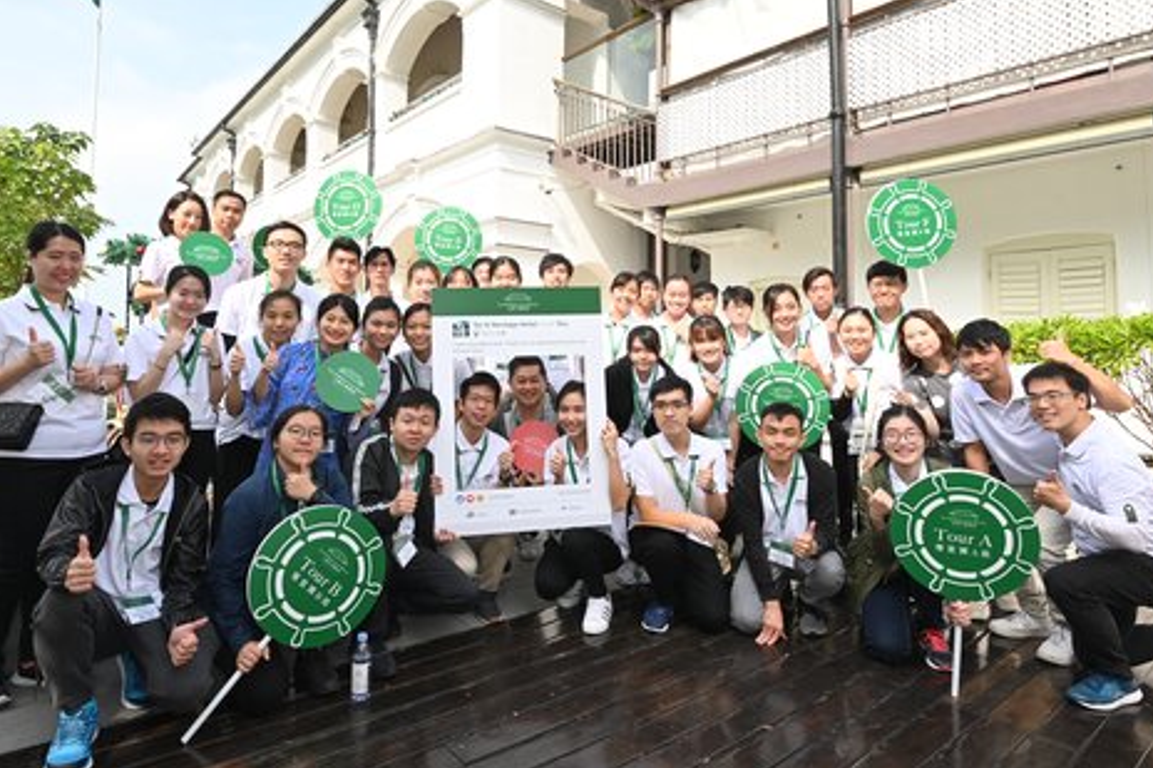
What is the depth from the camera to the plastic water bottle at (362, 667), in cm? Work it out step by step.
Opposite edges: (363, 631), (358, 702)
True size across the view ≈ 30.6 cm
Size in the image = √((363 − 358)² + (702 − 631)²) = 71 px
Focal length ≈ 710 px
Distance = focal length × true size / size in the image = 710 × 30.6 / 71 = 306.0 cm
